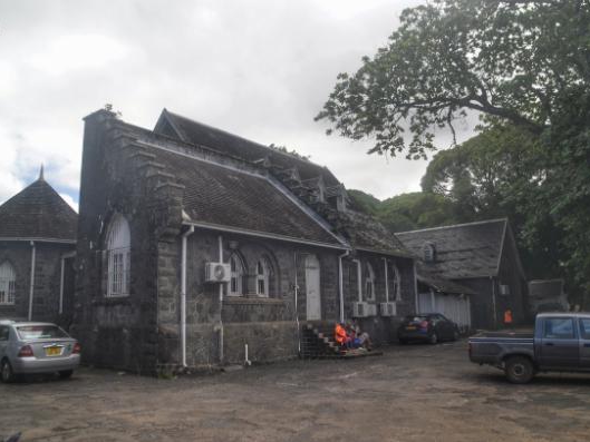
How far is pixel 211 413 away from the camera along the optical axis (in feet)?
31.2

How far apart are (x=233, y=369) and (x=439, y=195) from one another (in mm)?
37663

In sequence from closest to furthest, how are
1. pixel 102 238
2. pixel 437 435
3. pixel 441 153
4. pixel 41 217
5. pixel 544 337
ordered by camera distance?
pixel 437 435
pixel 544 337
pixel 102 238
pixel 41 217
pixel 441 153

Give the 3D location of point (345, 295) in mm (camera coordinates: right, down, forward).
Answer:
(2052, 3055, 21712)

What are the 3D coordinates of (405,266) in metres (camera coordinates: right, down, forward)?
(5.69, 2.36, 27.37)

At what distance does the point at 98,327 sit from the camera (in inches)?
670

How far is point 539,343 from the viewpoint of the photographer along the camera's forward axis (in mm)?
12412

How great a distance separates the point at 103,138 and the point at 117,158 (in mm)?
1435

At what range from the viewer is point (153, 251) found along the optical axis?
15.4 meters

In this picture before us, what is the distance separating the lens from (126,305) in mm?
16063

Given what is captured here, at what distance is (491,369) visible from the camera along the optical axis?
602 inches

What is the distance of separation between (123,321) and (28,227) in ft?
30.0

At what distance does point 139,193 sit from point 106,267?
302 centimetres

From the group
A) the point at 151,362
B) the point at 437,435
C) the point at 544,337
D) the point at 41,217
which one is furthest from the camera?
the point at 41,217

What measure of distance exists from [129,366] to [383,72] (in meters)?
12.4

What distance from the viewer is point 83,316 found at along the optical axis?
59.0ft

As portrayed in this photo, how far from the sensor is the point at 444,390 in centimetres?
1176

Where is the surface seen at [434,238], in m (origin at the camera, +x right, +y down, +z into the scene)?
(10.54, 1.35, 40.12)

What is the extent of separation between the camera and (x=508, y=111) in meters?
17.4

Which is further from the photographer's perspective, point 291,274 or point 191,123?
point 191,123

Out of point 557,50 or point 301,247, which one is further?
point 301,247

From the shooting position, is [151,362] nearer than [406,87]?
Yes

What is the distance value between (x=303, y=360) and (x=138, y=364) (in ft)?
19.2
